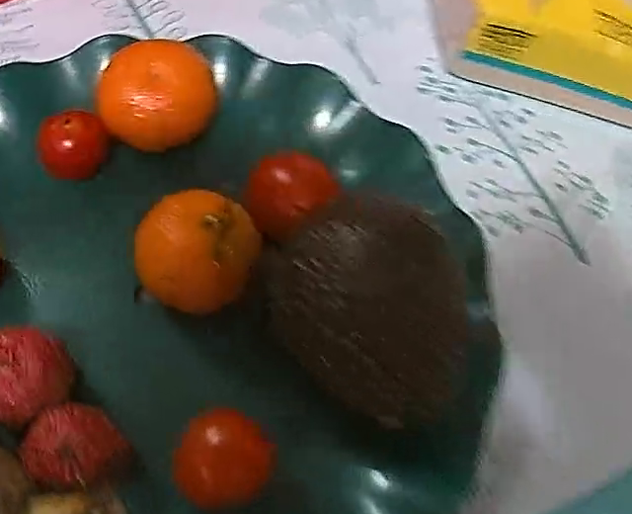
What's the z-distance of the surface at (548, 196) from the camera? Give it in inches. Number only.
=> 10.9
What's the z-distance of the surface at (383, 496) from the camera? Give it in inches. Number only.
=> 7.0
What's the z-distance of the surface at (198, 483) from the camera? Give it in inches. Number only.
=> 6.2
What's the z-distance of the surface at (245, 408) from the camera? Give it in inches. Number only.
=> 7.5
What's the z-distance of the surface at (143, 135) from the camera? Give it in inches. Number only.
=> 8.6
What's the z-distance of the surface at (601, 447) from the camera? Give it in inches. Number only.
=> 8.5
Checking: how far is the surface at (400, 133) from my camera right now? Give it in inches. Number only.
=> 9.4
